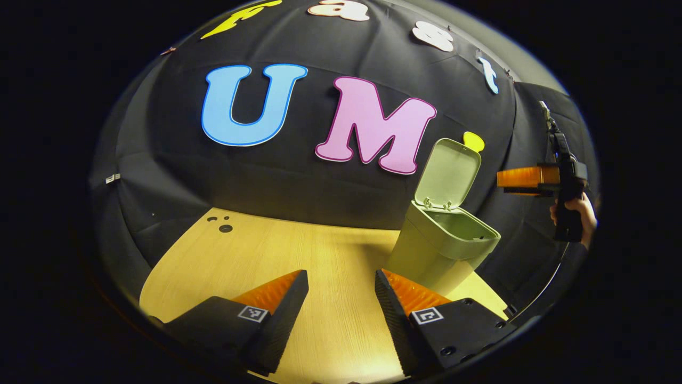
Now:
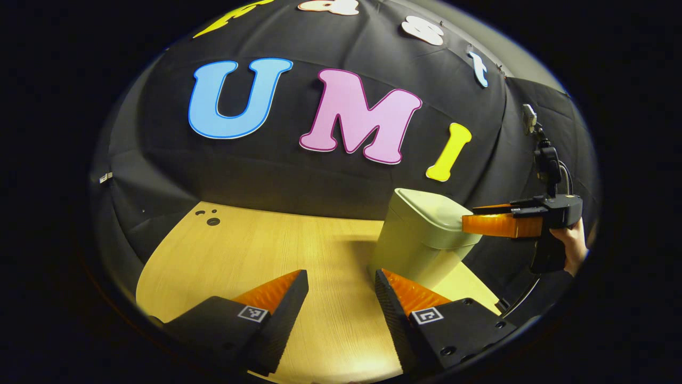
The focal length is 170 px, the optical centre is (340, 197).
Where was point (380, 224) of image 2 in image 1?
[396, 234]
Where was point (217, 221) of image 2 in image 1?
[230, 227]
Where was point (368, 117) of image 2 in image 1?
[384, 126]
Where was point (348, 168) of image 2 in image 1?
[364, 178]
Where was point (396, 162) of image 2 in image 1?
[411, 172]
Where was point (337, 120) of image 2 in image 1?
[353, 129]
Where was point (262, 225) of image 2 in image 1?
[276, 233]
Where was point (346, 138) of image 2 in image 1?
[362, 148]
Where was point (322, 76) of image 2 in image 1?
[337, 84]
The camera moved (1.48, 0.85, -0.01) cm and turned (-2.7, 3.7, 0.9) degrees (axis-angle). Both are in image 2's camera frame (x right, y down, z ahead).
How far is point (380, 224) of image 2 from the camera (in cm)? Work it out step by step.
In image 1: (396, 234)
Lens distortion: too large to triangulate
Estimated depth ~ 73.2 cm
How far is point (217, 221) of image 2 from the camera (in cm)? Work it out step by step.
In image 1: (230, 227)
Lens distortion: too large to triangulate
Estimated depth ~ 49.6 cm
